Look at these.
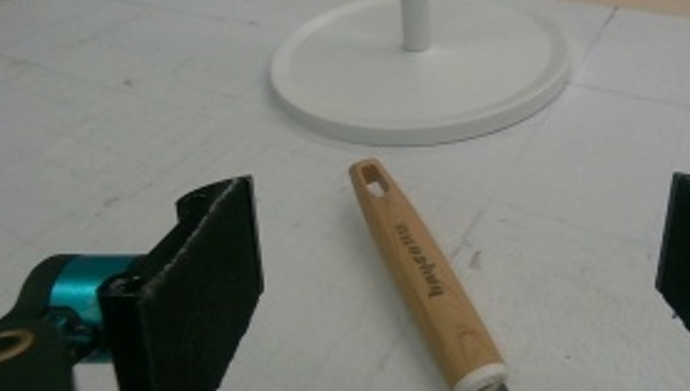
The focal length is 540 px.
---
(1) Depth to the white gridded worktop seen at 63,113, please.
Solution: It's roughly 15.5 inches from the lens.
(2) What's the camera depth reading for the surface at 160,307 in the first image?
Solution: Depth: 2.7 inches.
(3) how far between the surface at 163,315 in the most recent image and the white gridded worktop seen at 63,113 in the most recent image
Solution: Looks like 14.7 inches.
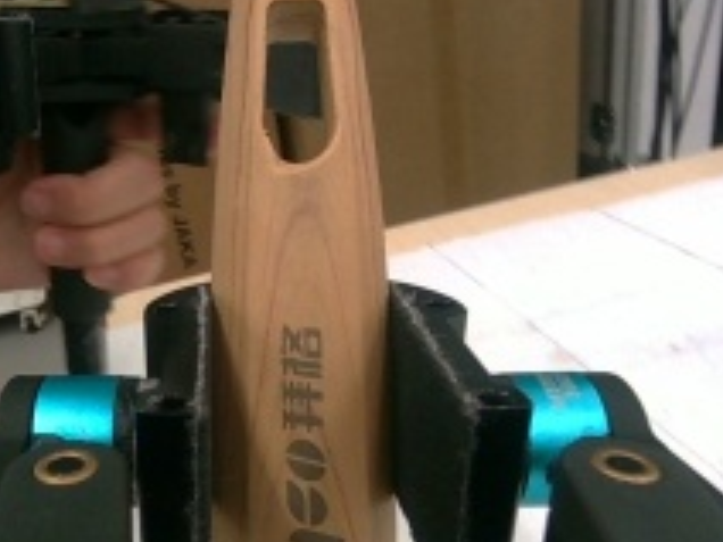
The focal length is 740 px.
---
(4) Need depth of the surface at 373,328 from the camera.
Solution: The depth is 3.6 inches.
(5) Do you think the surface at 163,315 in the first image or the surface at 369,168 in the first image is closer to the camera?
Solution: The surface at 163,315 in the first image is closer to the camera.
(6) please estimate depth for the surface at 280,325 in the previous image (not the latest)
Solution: Around 8.8 inches.
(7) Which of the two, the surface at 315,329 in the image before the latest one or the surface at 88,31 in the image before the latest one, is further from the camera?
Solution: Probably the surface at 88,31 in the image before the latest one.
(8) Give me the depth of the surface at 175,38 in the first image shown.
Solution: About 18.5 inches from the camera.
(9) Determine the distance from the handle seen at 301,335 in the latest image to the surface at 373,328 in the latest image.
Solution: Roughly 0.4 inches.
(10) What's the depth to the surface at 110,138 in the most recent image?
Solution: About 10.1 inches from the camera.
